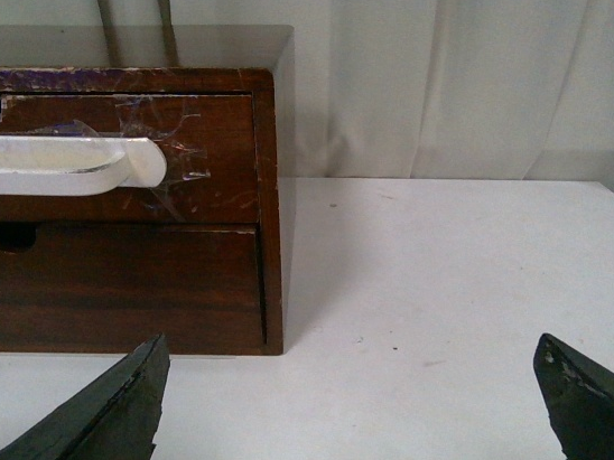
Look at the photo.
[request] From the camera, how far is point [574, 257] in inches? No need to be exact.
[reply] Around 19 in.
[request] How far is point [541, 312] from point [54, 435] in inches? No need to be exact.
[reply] approx 17 in
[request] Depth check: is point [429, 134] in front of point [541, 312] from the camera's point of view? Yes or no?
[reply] no
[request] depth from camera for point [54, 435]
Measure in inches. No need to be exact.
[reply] 3 in, roughly.
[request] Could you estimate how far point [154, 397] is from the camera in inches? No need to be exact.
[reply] Close to 4 in.
